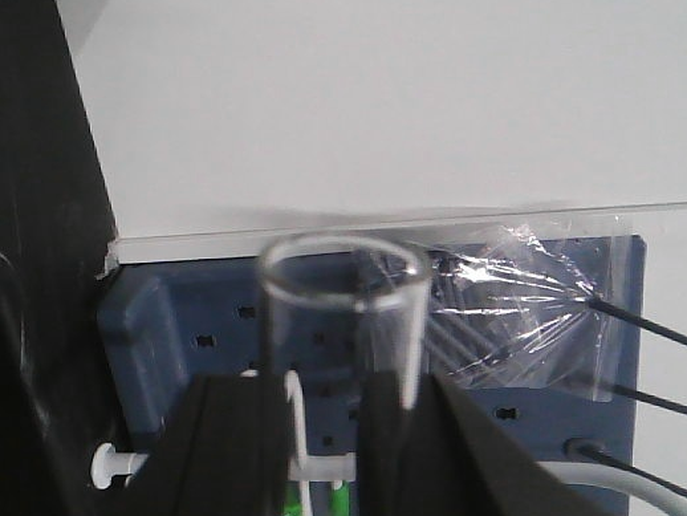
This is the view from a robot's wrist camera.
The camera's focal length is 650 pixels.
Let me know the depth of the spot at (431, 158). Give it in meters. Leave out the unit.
0.661

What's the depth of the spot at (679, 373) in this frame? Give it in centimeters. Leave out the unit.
73.1

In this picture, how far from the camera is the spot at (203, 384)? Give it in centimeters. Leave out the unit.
11.3

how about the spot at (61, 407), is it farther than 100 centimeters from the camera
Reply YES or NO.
NO

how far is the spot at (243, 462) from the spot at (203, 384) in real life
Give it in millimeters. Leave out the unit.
25

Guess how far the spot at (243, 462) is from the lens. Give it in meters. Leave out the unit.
0.091

